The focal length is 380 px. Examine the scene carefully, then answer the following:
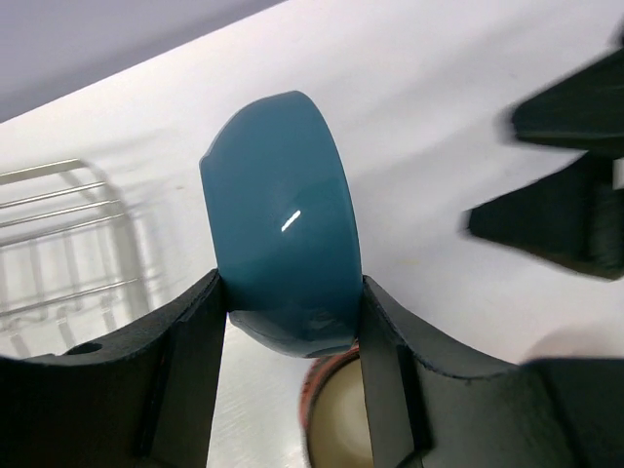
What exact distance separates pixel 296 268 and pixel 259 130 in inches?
1.92

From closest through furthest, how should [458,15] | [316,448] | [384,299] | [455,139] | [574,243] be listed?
[384,299], [574,243], [316,448], [455,139], [458,15]

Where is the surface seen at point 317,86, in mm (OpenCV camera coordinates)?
(7, -164, 417)

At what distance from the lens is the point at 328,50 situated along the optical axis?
0.426 meters

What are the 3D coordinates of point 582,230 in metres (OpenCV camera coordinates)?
(0.141, -0.003, 0.196)

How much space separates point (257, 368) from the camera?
0.358 meters

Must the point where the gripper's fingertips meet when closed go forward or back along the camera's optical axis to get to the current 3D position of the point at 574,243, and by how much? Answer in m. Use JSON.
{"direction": "forward", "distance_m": 0.044}

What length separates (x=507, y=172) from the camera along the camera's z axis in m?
0.415

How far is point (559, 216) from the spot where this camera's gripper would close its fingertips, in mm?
149

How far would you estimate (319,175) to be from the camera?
0.119 m

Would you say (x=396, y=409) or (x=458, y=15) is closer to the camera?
(x=396, y=409)

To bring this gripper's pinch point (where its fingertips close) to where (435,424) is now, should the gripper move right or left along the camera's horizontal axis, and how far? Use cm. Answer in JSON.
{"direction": "right", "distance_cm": 2.5}

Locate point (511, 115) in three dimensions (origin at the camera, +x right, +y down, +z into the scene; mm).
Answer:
(68, -41, 128)

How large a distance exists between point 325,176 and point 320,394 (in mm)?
188

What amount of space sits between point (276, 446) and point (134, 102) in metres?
0.369

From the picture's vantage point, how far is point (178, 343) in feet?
0.293

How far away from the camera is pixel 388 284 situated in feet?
1.252

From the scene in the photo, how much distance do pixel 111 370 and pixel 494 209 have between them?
0.661 ft

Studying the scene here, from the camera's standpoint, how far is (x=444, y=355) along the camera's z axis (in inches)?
2.88

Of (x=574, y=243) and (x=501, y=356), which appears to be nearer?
(x=574, y=243)

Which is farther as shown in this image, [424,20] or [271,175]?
[424,20]

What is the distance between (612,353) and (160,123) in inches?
20.58

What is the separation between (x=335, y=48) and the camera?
1.402 ft

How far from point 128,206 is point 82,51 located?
0.160m

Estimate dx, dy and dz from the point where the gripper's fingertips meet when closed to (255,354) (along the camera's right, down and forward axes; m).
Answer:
(-0.046, 0.094, 0.210)

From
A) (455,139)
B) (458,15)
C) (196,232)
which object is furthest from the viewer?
(458,15)

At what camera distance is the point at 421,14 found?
0.445 m
